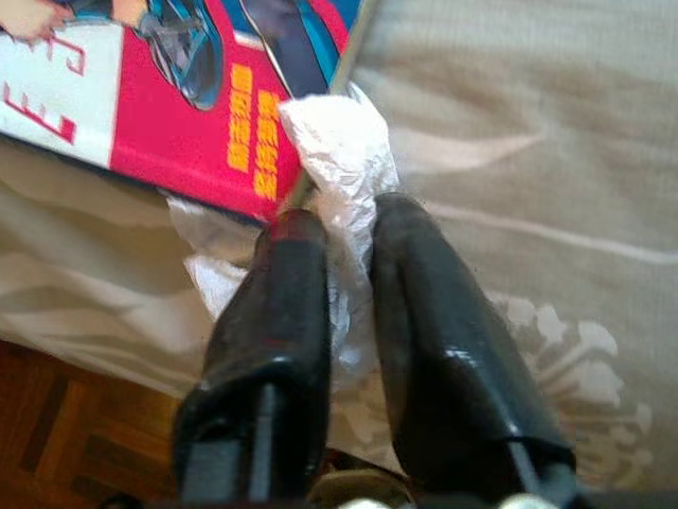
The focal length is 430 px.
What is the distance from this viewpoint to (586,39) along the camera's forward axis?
10.6cm

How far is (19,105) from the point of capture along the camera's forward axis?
10.8 centimetres

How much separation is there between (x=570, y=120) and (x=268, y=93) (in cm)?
7.5

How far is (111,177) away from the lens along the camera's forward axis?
112mm

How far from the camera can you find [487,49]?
10.8cm

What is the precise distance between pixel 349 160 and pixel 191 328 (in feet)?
0.213

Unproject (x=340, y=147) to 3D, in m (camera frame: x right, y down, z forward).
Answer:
(0.000, -0.024, 0.104)

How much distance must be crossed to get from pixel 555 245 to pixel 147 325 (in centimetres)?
11.5

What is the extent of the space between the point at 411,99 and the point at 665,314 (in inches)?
3.26

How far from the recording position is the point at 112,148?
0.348 feet

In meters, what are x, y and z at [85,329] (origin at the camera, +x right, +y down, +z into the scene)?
(-0.081, 0.026, 0.133)

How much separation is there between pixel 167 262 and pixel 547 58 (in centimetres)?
11.3

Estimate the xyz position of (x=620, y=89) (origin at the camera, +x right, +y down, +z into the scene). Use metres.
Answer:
(0.069, -0.039, 0.105)

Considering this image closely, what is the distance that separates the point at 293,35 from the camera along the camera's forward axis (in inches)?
4.14

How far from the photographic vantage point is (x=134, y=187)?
0.367ft

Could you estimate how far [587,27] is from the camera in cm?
10.6

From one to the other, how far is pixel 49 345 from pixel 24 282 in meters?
0.024

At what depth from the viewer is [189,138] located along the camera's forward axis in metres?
0.104
